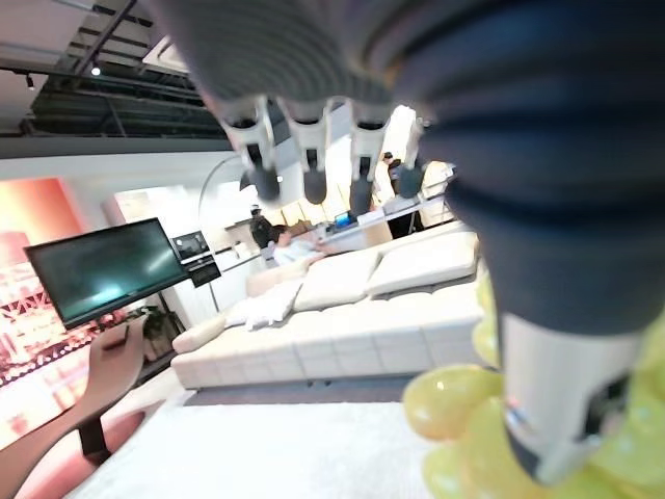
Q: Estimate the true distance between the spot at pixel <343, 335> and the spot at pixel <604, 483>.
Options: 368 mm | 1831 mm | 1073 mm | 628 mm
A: 1831 mm
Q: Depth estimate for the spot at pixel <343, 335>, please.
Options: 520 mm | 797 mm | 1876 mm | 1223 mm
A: 1876 mm
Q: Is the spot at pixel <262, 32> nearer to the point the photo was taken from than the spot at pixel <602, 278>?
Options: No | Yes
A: No
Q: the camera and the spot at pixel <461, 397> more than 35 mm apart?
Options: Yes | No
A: Yes
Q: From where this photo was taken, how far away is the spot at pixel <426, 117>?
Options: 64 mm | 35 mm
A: 64 mm
